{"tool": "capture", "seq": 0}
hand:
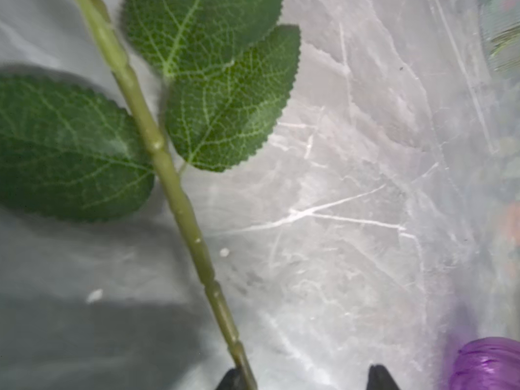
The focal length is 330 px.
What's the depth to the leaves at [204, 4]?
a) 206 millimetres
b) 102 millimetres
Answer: b
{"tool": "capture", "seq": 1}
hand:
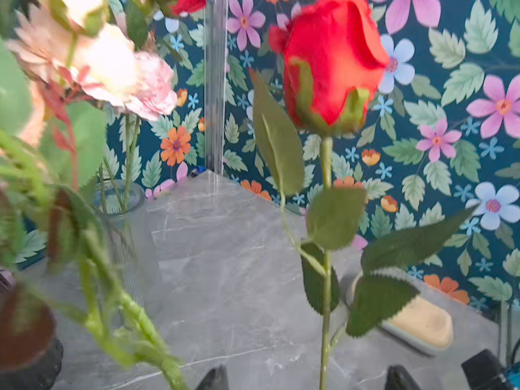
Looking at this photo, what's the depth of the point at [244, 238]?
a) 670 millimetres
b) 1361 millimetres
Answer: a
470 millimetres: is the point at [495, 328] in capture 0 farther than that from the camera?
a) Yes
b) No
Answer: b
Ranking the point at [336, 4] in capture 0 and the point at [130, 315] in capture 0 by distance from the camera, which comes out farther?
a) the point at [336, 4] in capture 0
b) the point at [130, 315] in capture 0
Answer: a
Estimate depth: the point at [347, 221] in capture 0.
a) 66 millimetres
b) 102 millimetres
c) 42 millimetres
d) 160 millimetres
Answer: d
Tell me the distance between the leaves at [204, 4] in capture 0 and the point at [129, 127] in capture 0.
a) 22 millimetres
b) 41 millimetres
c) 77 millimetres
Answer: b
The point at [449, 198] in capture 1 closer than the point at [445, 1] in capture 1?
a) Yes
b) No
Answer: b
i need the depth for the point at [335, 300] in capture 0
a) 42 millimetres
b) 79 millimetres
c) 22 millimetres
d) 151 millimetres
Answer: d
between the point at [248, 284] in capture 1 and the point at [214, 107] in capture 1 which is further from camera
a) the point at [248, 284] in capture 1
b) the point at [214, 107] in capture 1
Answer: b
